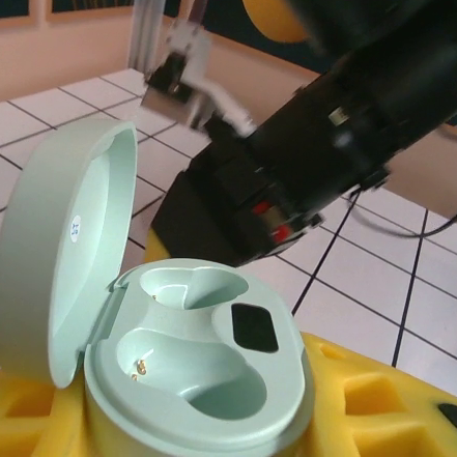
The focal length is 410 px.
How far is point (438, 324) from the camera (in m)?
0.435
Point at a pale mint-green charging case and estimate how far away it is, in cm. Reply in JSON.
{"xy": [180, 379], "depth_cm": 7.2}
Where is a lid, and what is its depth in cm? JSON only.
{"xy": [39, 302], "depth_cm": 5.3}
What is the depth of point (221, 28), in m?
0.756
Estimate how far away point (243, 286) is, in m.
0.098
